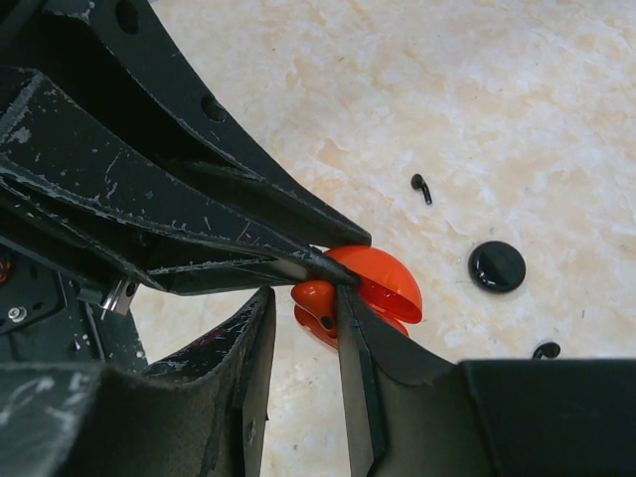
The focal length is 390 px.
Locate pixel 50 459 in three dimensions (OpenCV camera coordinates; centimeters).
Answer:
(-2.0, 1.6, 2.9)

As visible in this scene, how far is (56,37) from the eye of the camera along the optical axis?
93 millimetres

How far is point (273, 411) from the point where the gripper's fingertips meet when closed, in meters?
0.212

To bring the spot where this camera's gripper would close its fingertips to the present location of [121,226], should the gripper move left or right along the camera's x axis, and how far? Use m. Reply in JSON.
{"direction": "left", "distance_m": 0.058}

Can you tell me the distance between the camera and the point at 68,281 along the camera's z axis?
36.5cm

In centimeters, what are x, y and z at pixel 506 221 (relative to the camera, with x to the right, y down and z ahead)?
(18.4, -2.0, 37.8)

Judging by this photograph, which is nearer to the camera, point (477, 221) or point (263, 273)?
point (263, 273)

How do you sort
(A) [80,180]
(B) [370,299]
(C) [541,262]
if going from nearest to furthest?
(A) [80,180] → (B) [370,299] → (C) [541,262]

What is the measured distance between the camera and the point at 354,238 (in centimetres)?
15.3

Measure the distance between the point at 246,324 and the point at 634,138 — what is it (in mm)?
487

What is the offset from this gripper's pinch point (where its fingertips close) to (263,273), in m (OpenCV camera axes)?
(-0.018, -0.007, 0.008)

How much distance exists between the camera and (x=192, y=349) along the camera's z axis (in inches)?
3.39

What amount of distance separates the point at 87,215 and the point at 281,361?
254 millimetres

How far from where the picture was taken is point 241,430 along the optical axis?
0.261ft

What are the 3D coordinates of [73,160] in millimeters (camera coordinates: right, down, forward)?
(-56, -18, 88)

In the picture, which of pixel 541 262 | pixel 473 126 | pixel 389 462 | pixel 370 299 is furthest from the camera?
pixel 473 126

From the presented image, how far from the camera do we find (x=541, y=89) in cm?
43.7

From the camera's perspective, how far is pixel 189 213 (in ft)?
0.368

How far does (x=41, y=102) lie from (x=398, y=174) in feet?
1.155

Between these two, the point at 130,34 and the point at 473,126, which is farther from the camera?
the point at 473,126

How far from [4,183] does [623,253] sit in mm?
452

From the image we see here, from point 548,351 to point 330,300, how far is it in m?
0.268

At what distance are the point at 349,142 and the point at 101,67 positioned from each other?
334 millimetres

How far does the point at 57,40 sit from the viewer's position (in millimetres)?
93

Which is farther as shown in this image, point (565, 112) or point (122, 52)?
point (565, 112)

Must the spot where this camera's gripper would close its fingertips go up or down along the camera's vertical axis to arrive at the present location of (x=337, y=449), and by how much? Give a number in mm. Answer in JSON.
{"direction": "down", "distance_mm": 146}

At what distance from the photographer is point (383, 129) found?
42.2 cm
